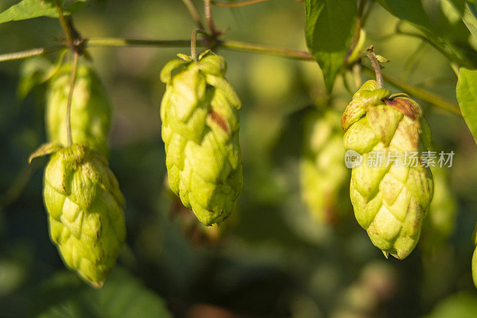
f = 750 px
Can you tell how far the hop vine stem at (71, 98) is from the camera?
19.7 centimeters
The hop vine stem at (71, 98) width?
0.1 centimeters
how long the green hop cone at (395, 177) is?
3.9 centimeters
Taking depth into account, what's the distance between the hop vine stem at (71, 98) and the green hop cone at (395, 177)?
8.8 centimeters
